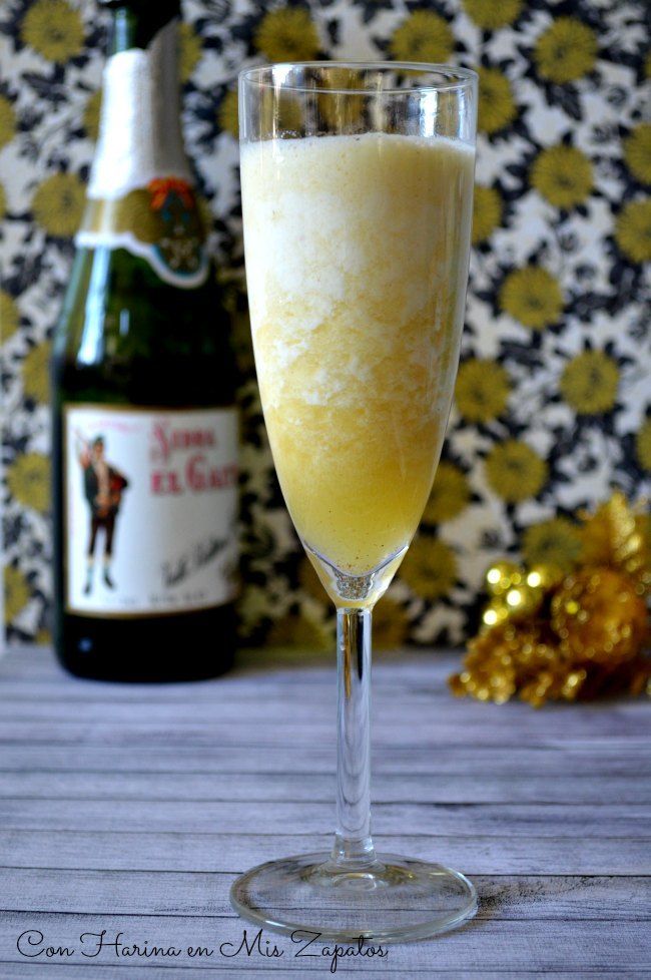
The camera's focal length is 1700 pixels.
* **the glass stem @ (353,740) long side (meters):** 0.071
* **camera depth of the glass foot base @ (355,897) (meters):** 0.459
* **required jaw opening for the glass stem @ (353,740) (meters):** 0.008
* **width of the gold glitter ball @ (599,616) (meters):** 0.039
